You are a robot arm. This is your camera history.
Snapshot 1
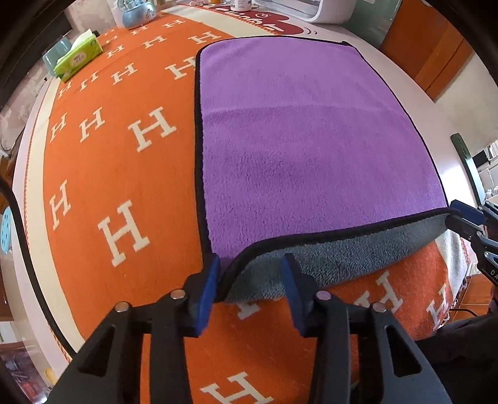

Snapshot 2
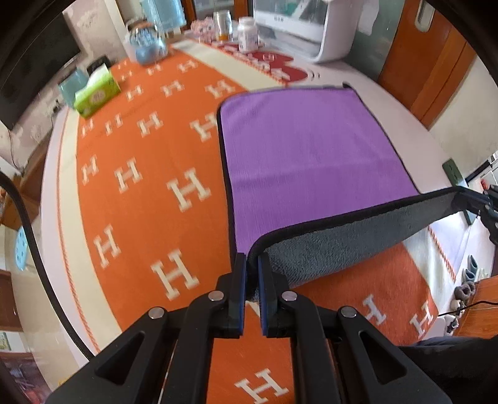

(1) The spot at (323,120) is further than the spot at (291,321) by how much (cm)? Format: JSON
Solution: {"answer_cm": 20.5}
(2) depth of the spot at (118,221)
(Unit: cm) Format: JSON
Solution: {"answer_cm": 22.8}
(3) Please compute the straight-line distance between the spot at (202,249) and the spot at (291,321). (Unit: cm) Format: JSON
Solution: {"answer_cm": 16.4}
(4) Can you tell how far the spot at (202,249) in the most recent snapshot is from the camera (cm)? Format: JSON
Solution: {"answer_cm": 21.1}
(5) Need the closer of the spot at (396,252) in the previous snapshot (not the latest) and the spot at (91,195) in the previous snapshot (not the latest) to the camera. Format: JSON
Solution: {"answer": "spot at (396,252) in the previous snapshot (not the latest)"}
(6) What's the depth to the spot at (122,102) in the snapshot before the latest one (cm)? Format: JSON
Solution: {"answer_cm": 17.9}
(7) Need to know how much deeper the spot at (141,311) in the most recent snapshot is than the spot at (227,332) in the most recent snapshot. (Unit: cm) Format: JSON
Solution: {"answer_cm": 12.4}
